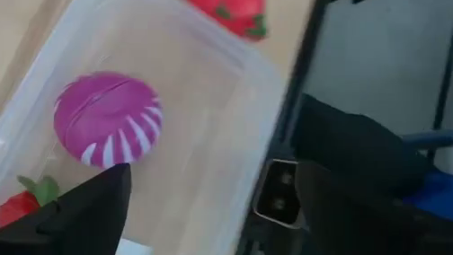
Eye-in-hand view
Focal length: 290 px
### In the camera image, the strawberry at (21, 205) is absent from which side of the magenta ball: right or left?
right

### Measuring how far the strawberry at (21, 205) is from the magenta ball, with the tape's end hooked on the strawberry at (21, 205), which way does the tape run across the photo: left or right?
right

### In pixel coordinates where y counts downward from the top row, which of the magenta ball or the strawberry at (21, 205) has the larger y value?
the strawberry

